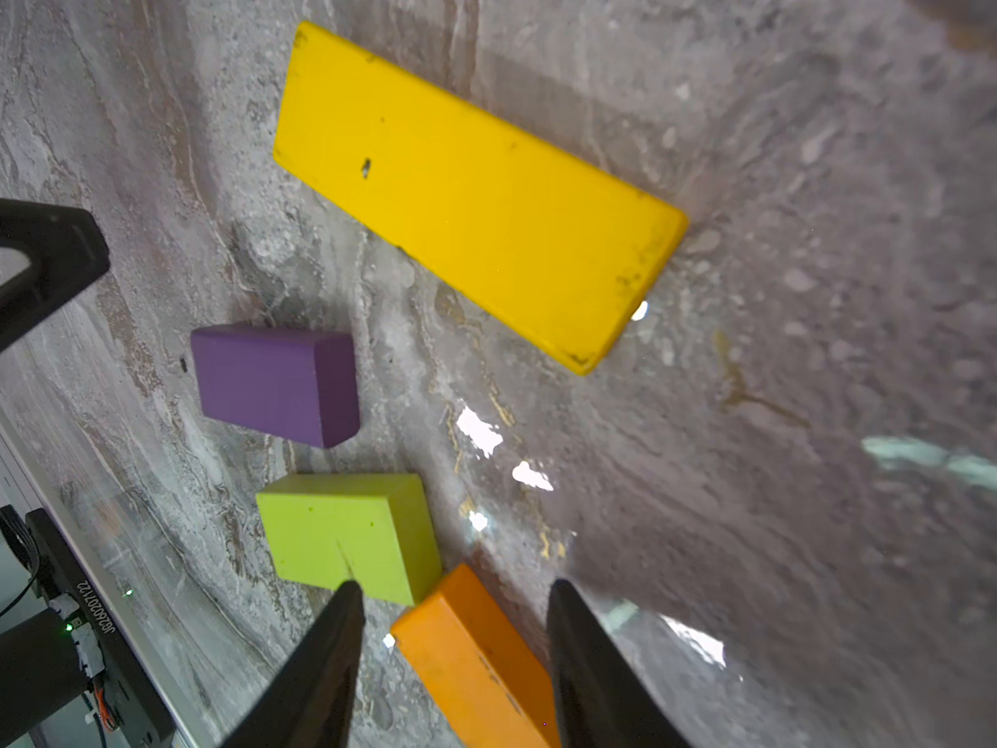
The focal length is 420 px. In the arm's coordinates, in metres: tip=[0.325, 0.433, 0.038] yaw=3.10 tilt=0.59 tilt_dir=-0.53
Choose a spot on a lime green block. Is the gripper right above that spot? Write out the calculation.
Lime green block: pixel (348, 525)
Where the gripper would land: (493, 553)
Error right in the picture ≈ -0.038 m
Error up in the picture ≈ 0.003 m
Picture right, in the arm's axes = (cos(yaw), sin(yaw)) = (cos(3.10), sin(3.10)) = (-0.999, 0.042)
Picture up, in the arm's axes = (-sin(yaw), cos(yaw)) = (-0.042, -0.999)
Move = error right · picture right + error up · picture up = -0.038 · (-0.999, 0.042) + 0.003 · (-0.042, -0.999) = (0.038, -0.005) m
New position = tip + move = (0.325, 0.433) + (0.038, -0.005) = (0.363, 0.428) m
Distance to move = √(0.038² + (-0.005)²) = 0.038 m
Lined up (within 0.02 m)? 0.038 ≥ 0.02, so no
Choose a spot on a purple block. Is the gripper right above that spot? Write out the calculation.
Purple block: pixel (277, 383)
Where the gripper would land: (493, 553)
Error right in the picture ≈ -0.061 m
Error up in the picture ≈ 0.040 m
Picture right, in the arm's axes = (cos(yaw), sin(yaw)) = (cos(3.10), sin(3.10)) = (-0.999, 0.042)
Picture up, in the arm's axes = (-sin(yaw), cos(yaw)) = (-0.042, -0.999)
Move = error right · picture right + error up · picture up = -0.061 · (-0.999, 0.042) + 0.040 · (-0.042, -0.999) = (0.059, -0.043) m
New position = tip + move = (0.325, 0.433) + (0.059, -0.043) = (0.384, 0.390) m
Distance to move = √(0.059² + (-0.043)²) = 0.073 m
Lined up (within 0.02 m)? 0.073 ≥ 0.02, so no
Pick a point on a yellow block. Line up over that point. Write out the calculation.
Yellow block: pixel (534, 232)
Where the gripper would land: (493, 553)
Error right in the picture ≈ 0.015 m
Error up in the picture ≈ 0.076 m
Picture right, in the arm's axes = (cos(yaw), sin(yaw)) = (cos(3.10), sin(3.10)) = (-0.999, 0.042)
Picture up, in the arm's axes = (-sin(yaw), cos(yaw)) = (-0.042, -0.999)
Move = error right · picture right + error up · picture up = 0.015 · (-0.999, 0.042) + 0.076 · (-0.042, -0.999) = (-0.018, -0.075) m
New position = tip + move = (0.325, 0.433) + (-0.018, -0.075) = (0.307, 0.358) m
Distance to move = √((-0.018)² + (-0.075)²) = 0.077 m
Lined up to begin with (within 0.02 m)? 0.077 ≥ 0.02, so no
